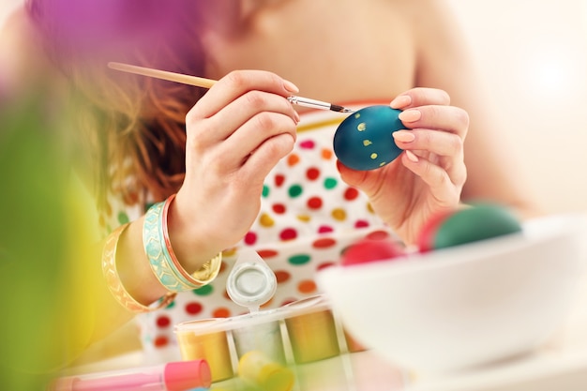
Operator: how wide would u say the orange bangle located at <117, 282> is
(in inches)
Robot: 2.3 inches
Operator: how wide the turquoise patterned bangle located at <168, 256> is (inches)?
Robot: 2.5 inches
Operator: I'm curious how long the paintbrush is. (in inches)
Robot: 7.1 inches
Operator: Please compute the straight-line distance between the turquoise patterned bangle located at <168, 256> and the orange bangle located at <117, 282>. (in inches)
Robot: 1.9 inches
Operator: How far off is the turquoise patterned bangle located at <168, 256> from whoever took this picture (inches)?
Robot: 25.0 inches
